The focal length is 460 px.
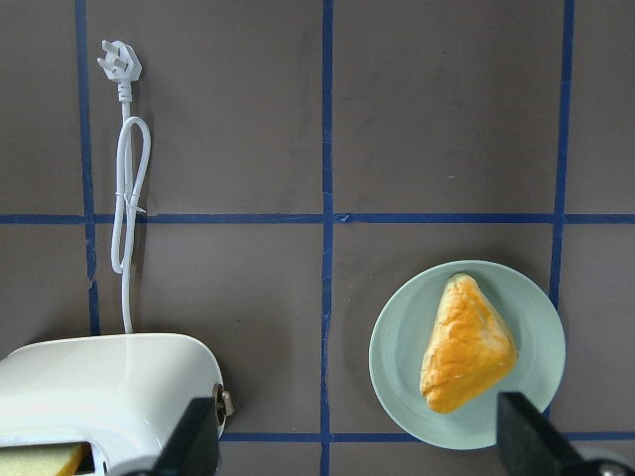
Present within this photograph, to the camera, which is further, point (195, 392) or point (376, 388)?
point (376, 388)

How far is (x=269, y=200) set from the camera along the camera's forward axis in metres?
0.468

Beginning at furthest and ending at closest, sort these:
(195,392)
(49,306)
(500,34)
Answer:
(49,306) → (500,34) → (195,392)

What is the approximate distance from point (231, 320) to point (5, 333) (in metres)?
0.244

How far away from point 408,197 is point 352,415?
0.241m

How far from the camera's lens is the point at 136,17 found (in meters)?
0.445

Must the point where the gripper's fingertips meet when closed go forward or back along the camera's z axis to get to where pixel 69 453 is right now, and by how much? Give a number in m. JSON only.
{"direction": "forward", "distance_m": 0.180}

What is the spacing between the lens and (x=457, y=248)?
473 millimetres

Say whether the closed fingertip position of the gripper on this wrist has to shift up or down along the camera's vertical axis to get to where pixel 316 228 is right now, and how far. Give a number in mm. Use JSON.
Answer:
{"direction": "up", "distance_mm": 67}

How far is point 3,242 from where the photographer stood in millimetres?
475

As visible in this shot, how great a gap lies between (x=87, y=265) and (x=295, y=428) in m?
0.281

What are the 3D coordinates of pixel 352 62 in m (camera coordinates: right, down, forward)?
(0.029, -0.169, 0.450)

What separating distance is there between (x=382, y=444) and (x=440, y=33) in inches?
17.01

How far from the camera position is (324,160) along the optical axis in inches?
18.19

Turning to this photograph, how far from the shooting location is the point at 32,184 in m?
0.467

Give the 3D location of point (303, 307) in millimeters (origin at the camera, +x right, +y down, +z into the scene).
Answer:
(-21, 77, 482)

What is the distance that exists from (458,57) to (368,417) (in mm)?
385

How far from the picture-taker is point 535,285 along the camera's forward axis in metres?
0.453

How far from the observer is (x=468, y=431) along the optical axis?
483 millimetres

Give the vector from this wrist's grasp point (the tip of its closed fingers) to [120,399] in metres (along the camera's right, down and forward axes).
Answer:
(-0.163, 0.064, 0.185)

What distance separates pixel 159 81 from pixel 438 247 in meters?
0.325

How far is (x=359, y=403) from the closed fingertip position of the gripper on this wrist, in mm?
357

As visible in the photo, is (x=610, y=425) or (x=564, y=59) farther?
(x=610, y=425)

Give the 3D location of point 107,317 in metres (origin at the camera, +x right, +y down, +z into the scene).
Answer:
(-0.228, 0.087, 0.484)

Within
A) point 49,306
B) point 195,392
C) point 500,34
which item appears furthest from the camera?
point 49,306

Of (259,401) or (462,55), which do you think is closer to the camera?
(462,55)

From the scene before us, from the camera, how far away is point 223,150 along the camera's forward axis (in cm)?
46.1
